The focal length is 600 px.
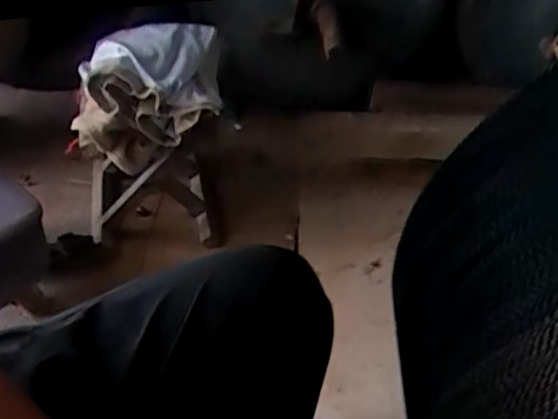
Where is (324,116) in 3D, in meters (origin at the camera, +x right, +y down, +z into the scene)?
(0.096, -0.198, 1.279)

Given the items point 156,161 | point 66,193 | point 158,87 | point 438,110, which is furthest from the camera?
point 66,193

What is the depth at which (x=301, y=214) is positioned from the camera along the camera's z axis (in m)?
1.348

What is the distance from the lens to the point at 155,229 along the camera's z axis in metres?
1.219

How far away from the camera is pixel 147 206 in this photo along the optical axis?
1.240m

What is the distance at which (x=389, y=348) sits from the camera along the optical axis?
1037mm

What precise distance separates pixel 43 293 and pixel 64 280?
44 mm

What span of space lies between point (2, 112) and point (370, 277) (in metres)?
0.962

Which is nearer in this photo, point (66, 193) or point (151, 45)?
point (151, 45)

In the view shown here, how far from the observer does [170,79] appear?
3.072ft

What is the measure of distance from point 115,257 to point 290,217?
0.405 m

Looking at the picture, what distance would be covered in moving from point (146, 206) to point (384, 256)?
1.629 ft

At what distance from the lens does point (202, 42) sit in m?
1.074

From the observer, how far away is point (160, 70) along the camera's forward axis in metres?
0.998

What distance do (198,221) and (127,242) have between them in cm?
14.6

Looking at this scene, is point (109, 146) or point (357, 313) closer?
point (109, 146)

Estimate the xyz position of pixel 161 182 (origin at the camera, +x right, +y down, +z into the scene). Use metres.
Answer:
(-0.237, -0.055, 1.218)

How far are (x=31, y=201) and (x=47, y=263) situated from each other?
5.59 inches

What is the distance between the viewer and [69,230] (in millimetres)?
1197

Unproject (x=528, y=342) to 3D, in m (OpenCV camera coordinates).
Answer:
(0.169, 0.090, 0.407)

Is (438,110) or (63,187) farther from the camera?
(63,187)

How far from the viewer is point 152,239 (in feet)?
3.875

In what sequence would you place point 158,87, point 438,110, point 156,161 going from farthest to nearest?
1. point 438,110
2. point 156,161
3. point 158,87
